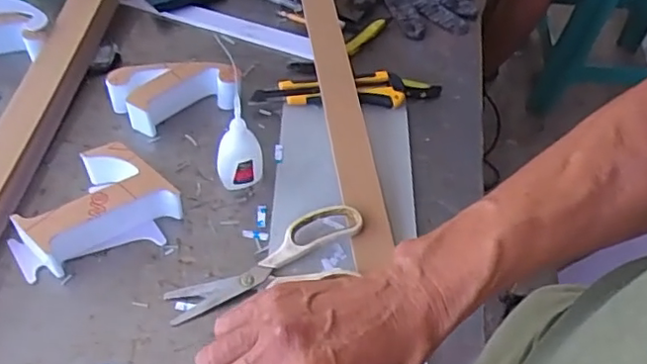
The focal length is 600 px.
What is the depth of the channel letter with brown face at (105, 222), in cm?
55.5
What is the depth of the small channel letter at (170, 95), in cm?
65.0
